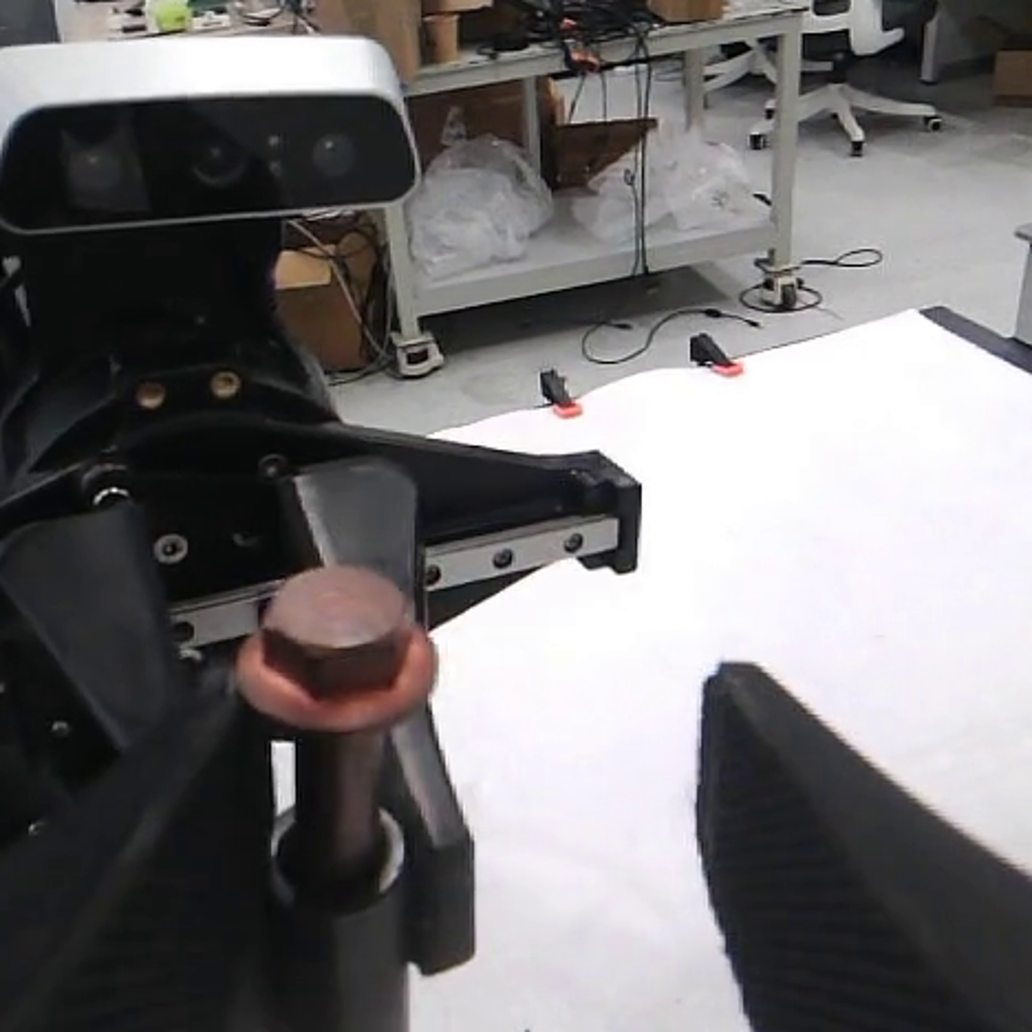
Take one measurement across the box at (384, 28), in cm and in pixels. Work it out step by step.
Actual size: about 18.9 cm
Edges: (318, 28), (420, 28)
Size in the image = 420 - 318 = 102 px
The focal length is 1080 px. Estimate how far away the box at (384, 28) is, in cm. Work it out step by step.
Depth = focal length * actual size / size in the image = 1080 * 18.9 / 102 = 200.1 cm
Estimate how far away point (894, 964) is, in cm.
7.1
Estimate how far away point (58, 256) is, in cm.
19.4
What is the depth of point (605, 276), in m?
2.480
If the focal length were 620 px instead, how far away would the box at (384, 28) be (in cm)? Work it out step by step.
Depth = focal length * actual size / size in the image = 620 * 18.9 / 102 = 114.9 cm
